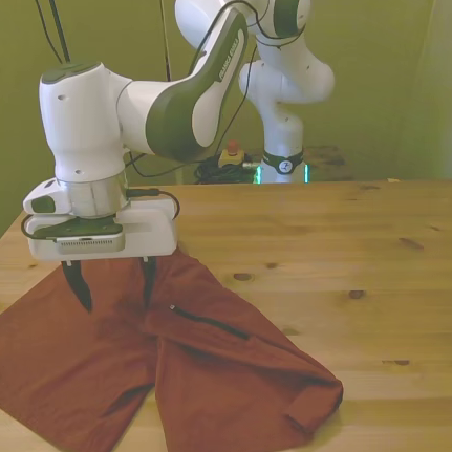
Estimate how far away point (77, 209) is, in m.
0.506
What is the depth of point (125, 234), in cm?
54.9
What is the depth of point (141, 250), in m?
0.560
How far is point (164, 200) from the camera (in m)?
0.544
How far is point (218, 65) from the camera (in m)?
0.529
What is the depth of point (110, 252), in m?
0.560
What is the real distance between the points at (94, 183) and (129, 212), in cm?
6.4
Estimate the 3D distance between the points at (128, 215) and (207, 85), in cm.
19.5
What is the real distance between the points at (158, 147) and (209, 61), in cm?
13.3
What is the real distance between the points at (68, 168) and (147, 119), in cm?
11.1
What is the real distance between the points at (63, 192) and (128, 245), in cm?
11.2
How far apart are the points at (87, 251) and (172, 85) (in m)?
0.250
